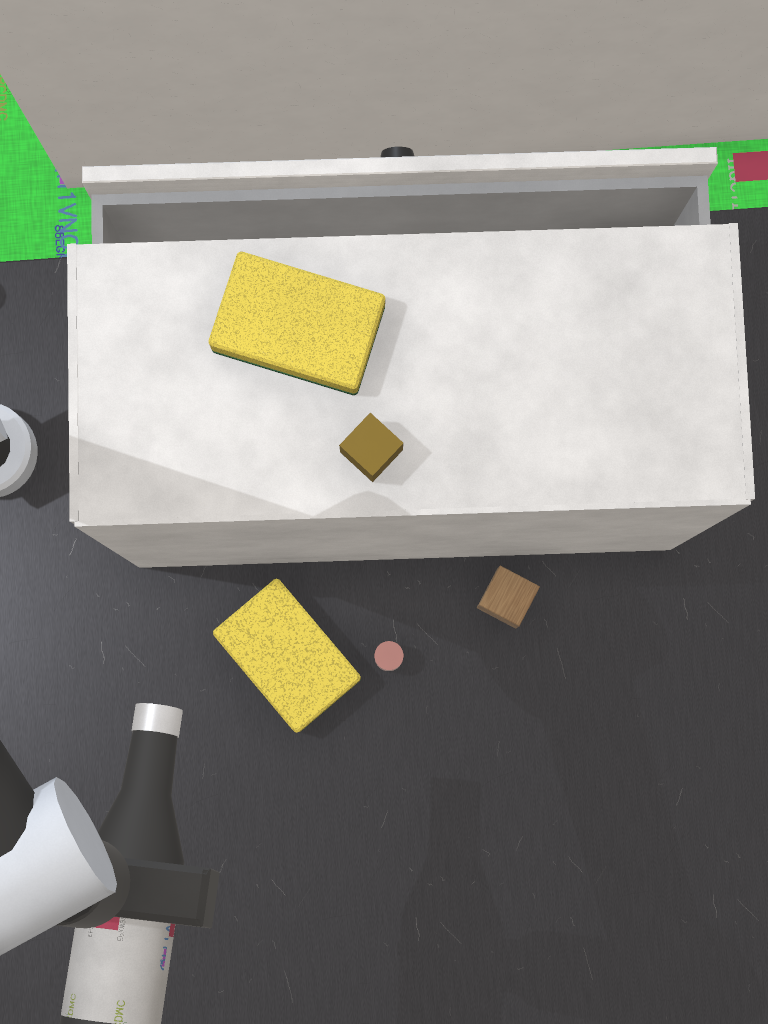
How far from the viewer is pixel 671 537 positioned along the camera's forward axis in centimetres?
130.2

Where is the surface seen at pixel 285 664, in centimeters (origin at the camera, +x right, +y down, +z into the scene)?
(-8.2, 12.7, 135.2)

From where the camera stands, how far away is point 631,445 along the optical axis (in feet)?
3.636

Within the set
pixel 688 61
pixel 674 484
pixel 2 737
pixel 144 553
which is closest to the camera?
pixel 674 484

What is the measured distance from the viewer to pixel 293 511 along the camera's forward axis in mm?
1102

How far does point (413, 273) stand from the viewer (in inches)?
44.20

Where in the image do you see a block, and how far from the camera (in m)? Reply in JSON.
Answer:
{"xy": [371, 447], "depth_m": 1.077}

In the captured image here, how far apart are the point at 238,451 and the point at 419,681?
0.364 meters

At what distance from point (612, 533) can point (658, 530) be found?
0.035 meters

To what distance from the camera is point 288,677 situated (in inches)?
53.17

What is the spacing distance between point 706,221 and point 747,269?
0.946 ft

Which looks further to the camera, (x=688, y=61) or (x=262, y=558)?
(x=688, y=61)

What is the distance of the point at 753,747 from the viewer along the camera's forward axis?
4.545 feet

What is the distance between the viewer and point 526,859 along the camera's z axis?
137.3 cm

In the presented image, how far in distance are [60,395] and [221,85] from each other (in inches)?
26.68

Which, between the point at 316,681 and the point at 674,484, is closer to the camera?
the point at 674,484

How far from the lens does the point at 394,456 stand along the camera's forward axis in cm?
109.4

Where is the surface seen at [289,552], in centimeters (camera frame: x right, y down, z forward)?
(-7.7, 3.3, 131.8)
